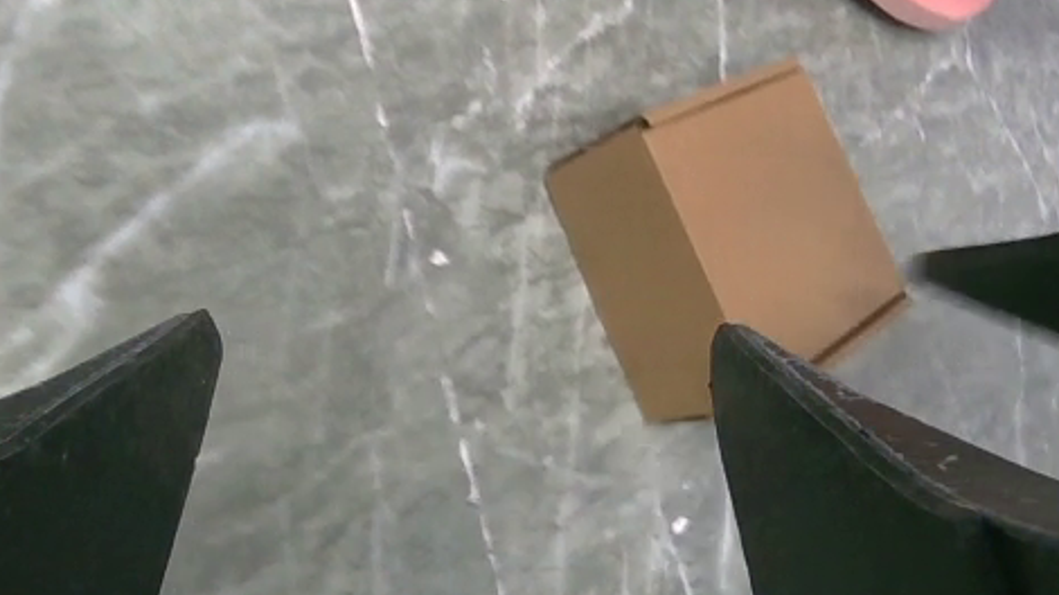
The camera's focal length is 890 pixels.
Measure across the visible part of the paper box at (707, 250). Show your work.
True size ≈ 11.9 cm
Opposite edges: (595, 303), (856, 181)
Size in the image = √((856 − 595)² + (303 − 181)²) = 288 px
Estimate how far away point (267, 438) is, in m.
0.275
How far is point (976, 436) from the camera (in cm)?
45.7
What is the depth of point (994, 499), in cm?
7.7
